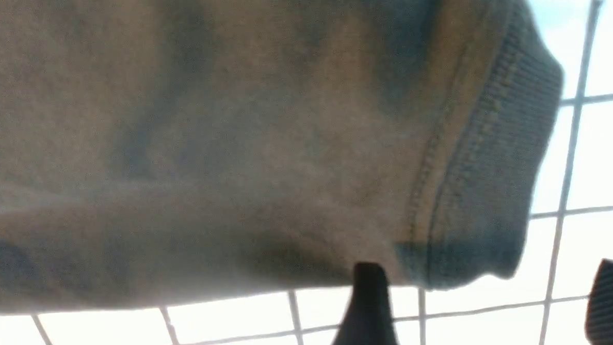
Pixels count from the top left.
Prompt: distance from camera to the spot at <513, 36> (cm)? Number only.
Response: 11.5

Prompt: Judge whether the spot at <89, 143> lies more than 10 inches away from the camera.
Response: nope

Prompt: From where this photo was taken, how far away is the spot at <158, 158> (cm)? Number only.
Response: 13.5

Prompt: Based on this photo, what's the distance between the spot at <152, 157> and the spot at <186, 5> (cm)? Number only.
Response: 4.3

